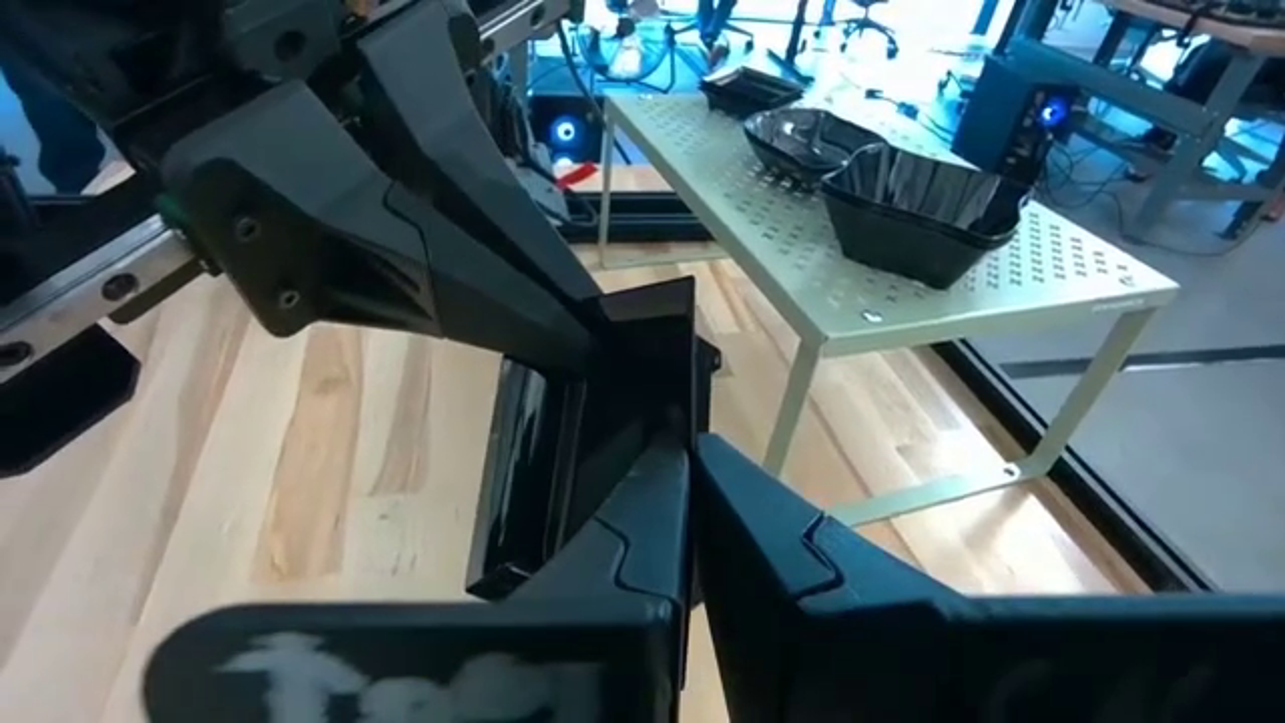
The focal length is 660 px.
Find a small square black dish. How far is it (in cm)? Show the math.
Pixel: (938, 223)
Endpoints: (822, 183), (1003, 244)
Span in pixels = √((1003 − 822)² + (244 − 183)²) = 191 px
Real span ≈ 8.5 cm
Distance from the camera = focal length × real span ÷ span in pixels = 660 × 8.5 ÷ 191 = 29.4 cm
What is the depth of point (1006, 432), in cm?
47.3
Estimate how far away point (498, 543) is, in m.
0.131
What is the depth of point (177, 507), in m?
0.353
